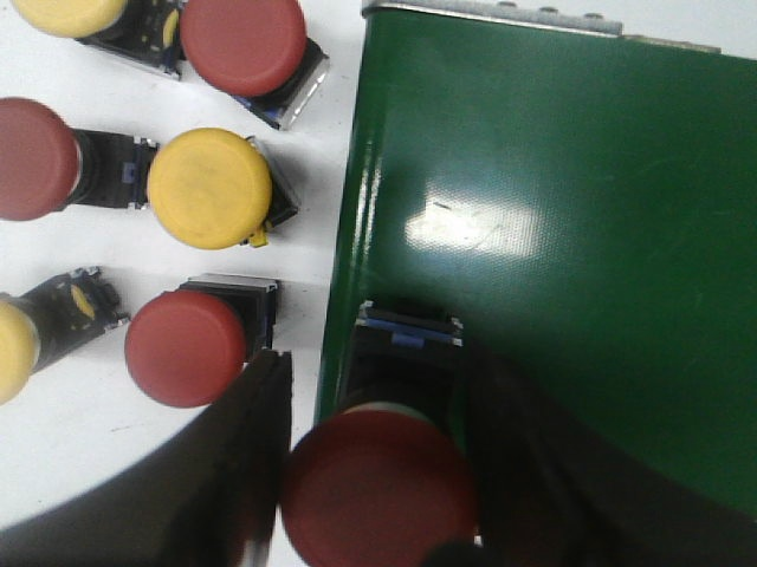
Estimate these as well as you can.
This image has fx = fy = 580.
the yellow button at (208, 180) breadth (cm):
3.8
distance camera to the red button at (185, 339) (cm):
18.6
